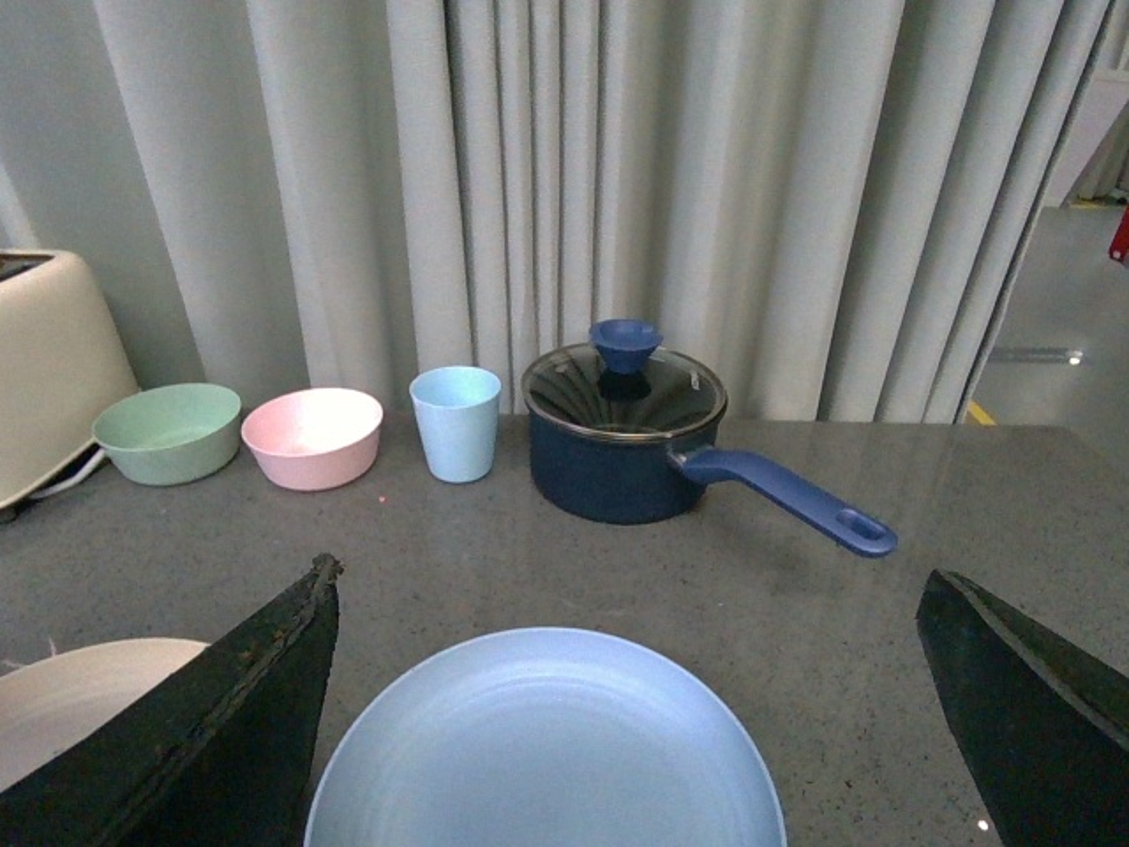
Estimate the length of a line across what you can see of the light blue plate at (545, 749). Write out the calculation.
Physical span ≈ 21.4 cm
Edge pixels: (344, 736), (750, 736)
Span in pixels = 750 - 344 = 406 px
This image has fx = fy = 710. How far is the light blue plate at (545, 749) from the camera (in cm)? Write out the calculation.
Distance from the camera = focal length × physical span / span in pixels = 710 × 21.4 / 406 = 37.4 cm
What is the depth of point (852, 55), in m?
0.549
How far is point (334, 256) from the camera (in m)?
0.635
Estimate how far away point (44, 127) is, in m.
0.592
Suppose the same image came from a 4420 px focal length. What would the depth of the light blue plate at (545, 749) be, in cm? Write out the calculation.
Distance from the camera = focal length × physical span / span in pixels = 4420 × 21.4 / 406 = 233.0 cm
